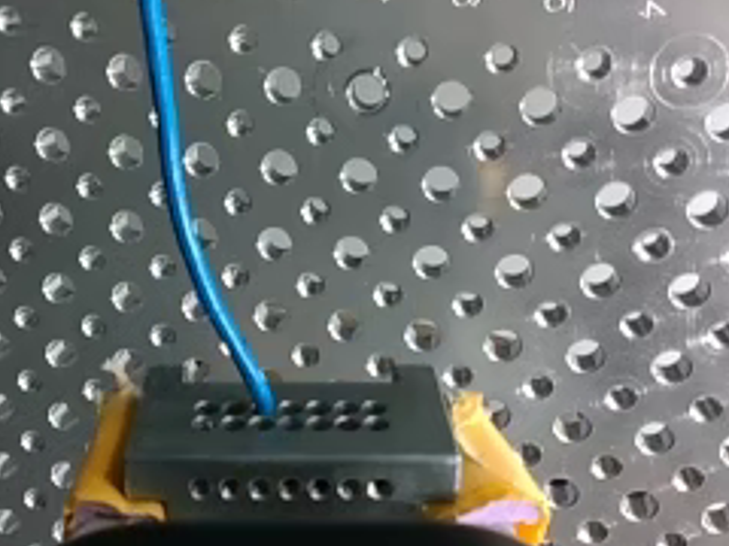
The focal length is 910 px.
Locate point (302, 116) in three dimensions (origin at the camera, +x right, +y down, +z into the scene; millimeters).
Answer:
(-15, -38, 221)

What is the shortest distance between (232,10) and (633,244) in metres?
0.11

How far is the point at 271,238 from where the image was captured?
0.23 m

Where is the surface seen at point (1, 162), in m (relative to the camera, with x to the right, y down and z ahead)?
(-0.095, -0.029, 0.234)

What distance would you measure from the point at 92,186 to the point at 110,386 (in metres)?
0.06

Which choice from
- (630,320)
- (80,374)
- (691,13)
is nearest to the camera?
(691,13)

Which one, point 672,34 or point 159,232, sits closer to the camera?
point 672,34

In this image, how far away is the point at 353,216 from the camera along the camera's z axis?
228 millimetres

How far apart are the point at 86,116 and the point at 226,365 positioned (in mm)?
75

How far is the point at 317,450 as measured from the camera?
0.357 ft

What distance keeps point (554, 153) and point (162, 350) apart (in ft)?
0.37

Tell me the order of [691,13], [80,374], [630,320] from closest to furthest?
[691,13], [630,320], [80,374]

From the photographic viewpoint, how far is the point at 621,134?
0.21 m

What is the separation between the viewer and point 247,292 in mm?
238

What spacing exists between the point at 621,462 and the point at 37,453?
0.16 meters

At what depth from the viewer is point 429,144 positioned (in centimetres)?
22.1

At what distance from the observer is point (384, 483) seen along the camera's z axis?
10.9 centimetres

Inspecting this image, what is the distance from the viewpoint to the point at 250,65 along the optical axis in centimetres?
21.9

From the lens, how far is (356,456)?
0.356ft

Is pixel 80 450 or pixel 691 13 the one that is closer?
pixel 691 13

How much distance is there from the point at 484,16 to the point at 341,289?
0.07 metres

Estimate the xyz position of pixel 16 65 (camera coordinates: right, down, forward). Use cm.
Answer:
(-8.7, -5.2, 22.5)
